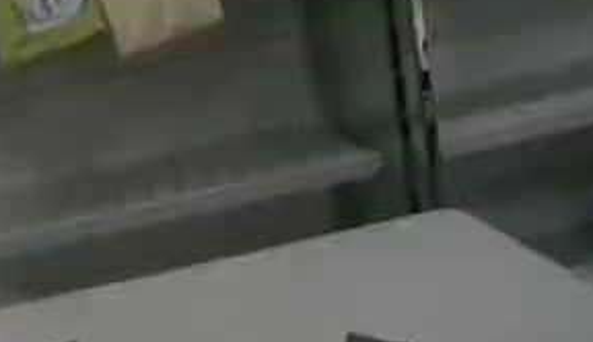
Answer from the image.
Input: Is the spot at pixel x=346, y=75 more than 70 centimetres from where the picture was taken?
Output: Yes.
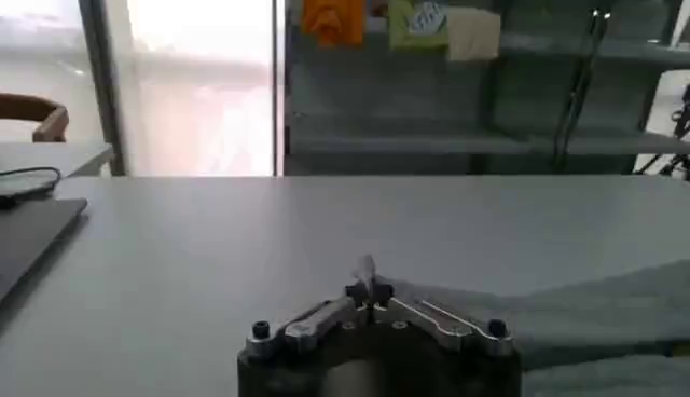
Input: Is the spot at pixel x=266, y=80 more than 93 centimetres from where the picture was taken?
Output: Yes.
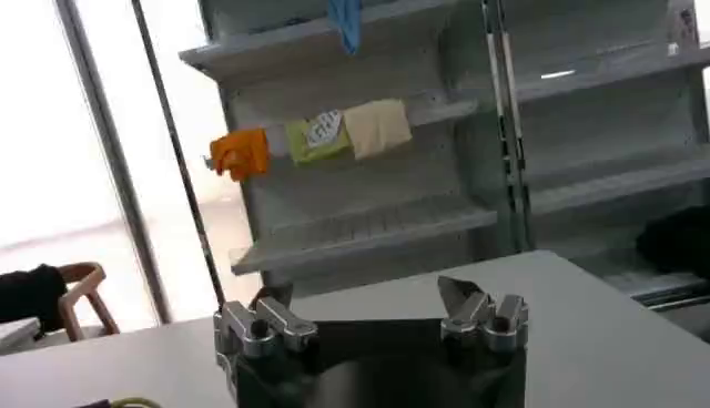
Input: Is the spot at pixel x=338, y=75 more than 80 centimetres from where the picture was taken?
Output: Yes.
